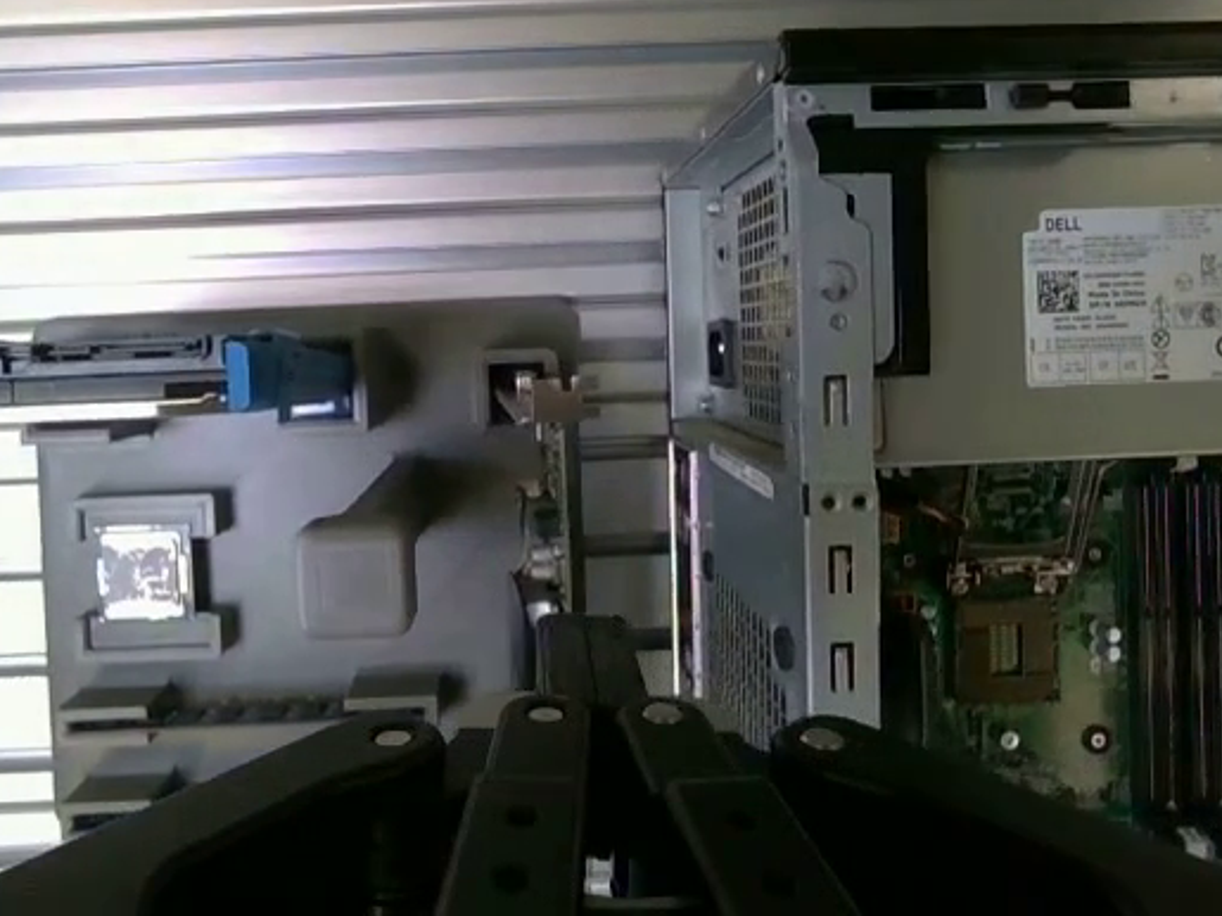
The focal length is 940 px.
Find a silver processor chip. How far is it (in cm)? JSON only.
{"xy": [143, 558], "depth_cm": 36.1}
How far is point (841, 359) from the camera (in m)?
0.208
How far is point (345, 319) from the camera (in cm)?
37.5
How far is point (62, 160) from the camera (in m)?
0.377
